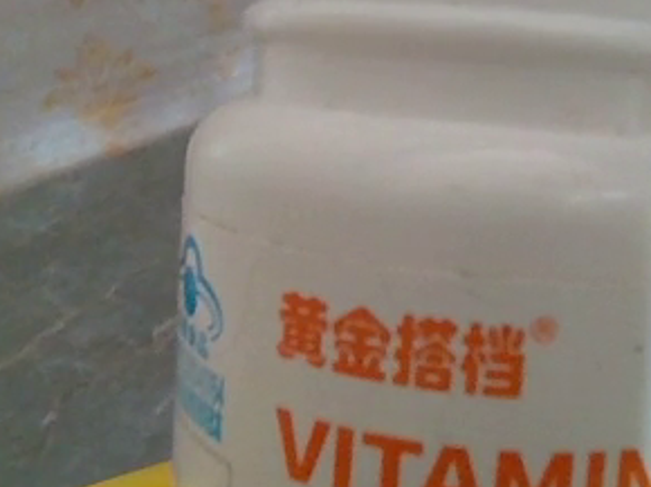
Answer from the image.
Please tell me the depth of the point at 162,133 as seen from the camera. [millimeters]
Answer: Maybe 507 mm.
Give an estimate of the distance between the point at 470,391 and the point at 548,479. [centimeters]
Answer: 0.7 cm or so.
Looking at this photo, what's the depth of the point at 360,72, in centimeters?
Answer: Around 5.5 cm.
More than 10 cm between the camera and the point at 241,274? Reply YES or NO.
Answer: NO.
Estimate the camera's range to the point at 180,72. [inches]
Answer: Roughly 19.7 in from the viewpoint.
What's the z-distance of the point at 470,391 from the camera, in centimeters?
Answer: Roughly 5.2 cm from the viewpoint.
